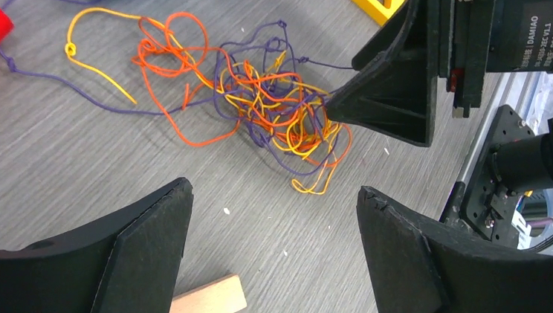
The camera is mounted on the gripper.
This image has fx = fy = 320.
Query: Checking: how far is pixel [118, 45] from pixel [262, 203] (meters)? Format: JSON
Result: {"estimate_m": 0.175}
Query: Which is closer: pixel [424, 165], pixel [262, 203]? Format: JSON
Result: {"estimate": "pixel [262, 203]"}
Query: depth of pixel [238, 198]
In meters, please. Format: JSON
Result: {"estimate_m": 0.268}
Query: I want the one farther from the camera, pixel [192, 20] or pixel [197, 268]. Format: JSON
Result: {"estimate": "pixel [192, 20]"}
